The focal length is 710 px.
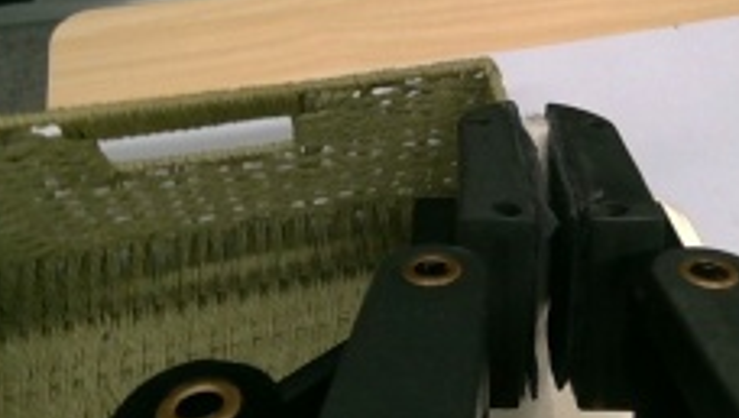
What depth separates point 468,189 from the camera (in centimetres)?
9.0

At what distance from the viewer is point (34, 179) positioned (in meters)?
0.322

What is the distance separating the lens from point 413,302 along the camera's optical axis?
7.1cm

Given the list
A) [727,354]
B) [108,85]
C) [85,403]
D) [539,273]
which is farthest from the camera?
[108,85]

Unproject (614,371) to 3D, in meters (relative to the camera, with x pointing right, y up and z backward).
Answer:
(0.030, -0.020, -0.085)

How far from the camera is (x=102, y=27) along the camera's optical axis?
1.604 feet

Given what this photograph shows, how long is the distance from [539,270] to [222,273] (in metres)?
0.305

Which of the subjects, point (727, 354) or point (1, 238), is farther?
point (1, 238)

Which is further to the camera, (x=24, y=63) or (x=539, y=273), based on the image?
(x=24, y=63)

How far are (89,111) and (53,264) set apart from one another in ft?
0.394

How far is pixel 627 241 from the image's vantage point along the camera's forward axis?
80 mm

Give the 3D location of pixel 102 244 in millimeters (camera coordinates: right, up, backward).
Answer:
(-132, -17, -382)

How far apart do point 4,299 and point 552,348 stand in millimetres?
345

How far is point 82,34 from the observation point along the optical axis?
19.18 inches

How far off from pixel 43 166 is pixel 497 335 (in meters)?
0.276

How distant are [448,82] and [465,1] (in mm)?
212

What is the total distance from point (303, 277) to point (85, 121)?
5.16 inches

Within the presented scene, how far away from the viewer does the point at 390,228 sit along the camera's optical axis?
383 millimetres

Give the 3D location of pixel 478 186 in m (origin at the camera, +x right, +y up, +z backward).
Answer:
(0.014, 0.003, -0.090)

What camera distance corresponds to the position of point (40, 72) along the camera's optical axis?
1.278 meters

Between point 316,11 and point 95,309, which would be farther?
point 316,11

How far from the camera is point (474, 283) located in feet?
0.241

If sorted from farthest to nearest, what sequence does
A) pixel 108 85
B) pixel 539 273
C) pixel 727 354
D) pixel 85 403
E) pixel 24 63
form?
1. pixel 24 63
2. pixel 108 85
3. pixel 85 403
4. pixel 539 273
5. pixel 727 354
